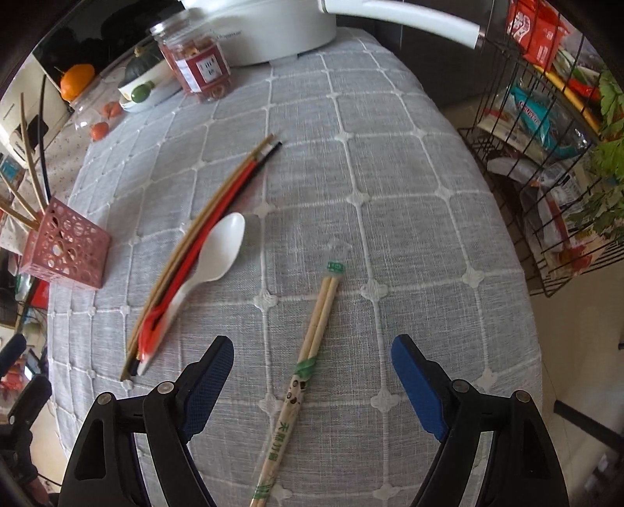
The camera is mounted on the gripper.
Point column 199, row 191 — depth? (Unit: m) 0.196 meters
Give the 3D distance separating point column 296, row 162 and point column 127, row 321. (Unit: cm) 21.0 centimeters
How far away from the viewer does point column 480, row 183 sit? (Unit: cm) 16.2 centimeters
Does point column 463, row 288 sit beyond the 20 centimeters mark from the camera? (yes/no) no
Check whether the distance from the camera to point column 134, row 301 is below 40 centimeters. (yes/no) yes
